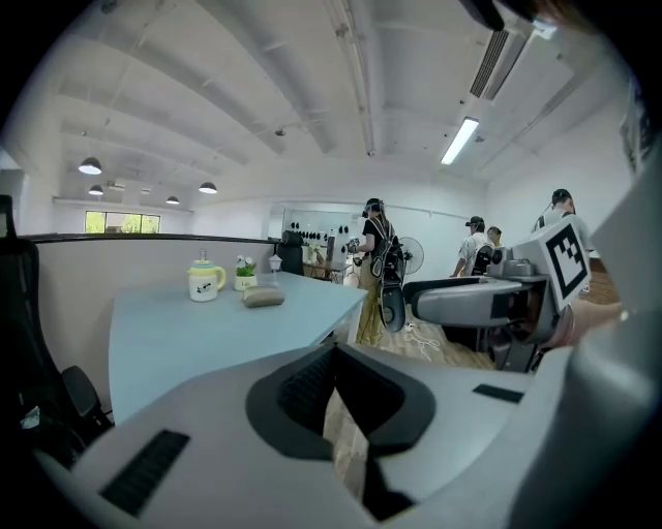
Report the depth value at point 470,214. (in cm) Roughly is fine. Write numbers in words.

two hundred seventy-eight centimetres

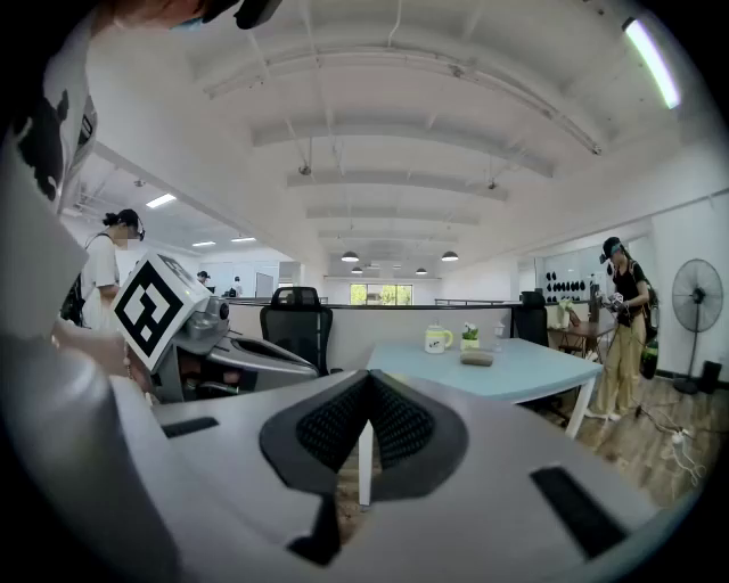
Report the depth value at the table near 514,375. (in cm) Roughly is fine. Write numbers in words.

fifty-seven centimetres

